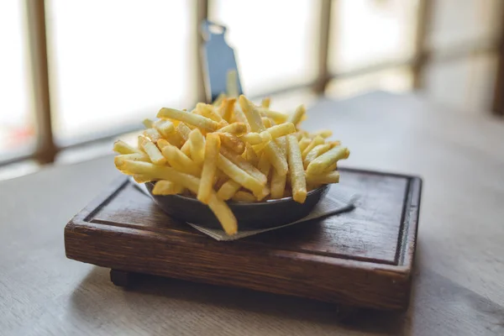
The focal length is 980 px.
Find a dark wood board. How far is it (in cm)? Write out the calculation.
Position in the image: (266, 257)
Endpoints: (65, 242), (412, 247)
Size in pixels = √((412 − 65)² + (247 − 242)²) = 347 px
Real size ≈ 24.2 cm
Distance from the camera = focal length × real size ÷ size in pixels = 980 × 24.2 ÷ 347 = 68.3 cm
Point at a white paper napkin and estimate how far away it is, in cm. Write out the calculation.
Position in the image: (322, 209)
Endpoints: (139, 189), (355, 204)
Size in pixels = √((355 − 139)² + (204 − 189)²) = 217 px
Real size ≈ 16.6 cm
Distance from the camera = focal length × real size ÷ size in pixels = 980 × 16.6 ÷ 217 = 75.0 cm
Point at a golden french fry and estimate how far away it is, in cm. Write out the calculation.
Position in the image: (189, 185)
Endpoints: (126, 160), (237, 223)
Size in pixels = √((237 − 126)² + (223 − 160)²) = 128 px
Real size ≈ 8.5 cm
Distance from the camera = focal length × real size ÷ size in pixels = 980 × 8.5 ÷ 128 = 65.1 cm
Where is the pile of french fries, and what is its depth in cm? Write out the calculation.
Position in the image: (231, 154)
Endpoints: (113, 148), (347, 156)
Size in pixels = √((347 − 113)² + (156 − 148)²) = 234 px
Real size ≈ 16.0 cm
Distance from the camera = focal length × real size ÷ size in pixels = 980 × 16.0 ÷ 234 = 67.0 cm
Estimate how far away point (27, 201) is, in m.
0.857
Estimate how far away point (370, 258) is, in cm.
66.1
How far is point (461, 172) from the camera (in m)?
0.982
